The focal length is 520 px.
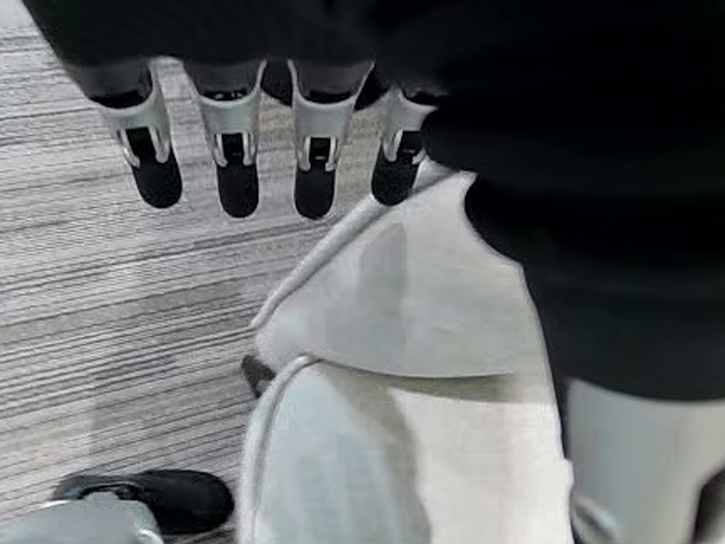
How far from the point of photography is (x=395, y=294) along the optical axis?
0.669 ft

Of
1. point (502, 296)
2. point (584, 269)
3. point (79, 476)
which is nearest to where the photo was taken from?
point (584, 269)

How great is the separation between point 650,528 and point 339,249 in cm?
17.0

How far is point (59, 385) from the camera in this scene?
0.535 metres

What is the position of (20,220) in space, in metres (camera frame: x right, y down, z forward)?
(-0.380, -0.057, 0.561)

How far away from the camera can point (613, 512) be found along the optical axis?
0.078 metres

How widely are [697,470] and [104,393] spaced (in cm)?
58.9

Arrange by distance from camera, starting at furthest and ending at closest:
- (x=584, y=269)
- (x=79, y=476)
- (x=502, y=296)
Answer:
(x=79, y=476), (x=502, y=296), (x=584, y=269)

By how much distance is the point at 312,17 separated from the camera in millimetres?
68

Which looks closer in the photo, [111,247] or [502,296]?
[502,296]

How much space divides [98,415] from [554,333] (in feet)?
1.920

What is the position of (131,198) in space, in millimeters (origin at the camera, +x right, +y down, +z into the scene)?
(-270, -85, 603)

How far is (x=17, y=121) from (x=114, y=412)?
0.347 m

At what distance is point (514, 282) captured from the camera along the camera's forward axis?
0.576 feet

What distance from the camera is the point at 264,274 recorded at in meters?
0.633

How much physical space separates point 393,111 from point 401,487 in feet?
0.490

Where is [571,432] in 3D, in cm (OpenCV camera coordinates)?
(2.9, 2.3, 7.6)

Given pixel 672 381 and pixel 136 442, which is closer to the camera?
pixel 672 381

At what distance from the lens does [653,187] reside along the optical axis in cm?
5.2

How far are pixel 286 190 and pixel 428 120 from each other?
0.618m

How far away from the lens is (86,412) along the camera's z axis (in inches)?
21.17

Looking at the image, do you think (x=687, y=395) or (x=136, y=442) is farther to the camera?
(x=136, y=442)

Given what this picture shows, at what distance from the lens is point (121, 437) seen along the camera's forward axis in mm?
542
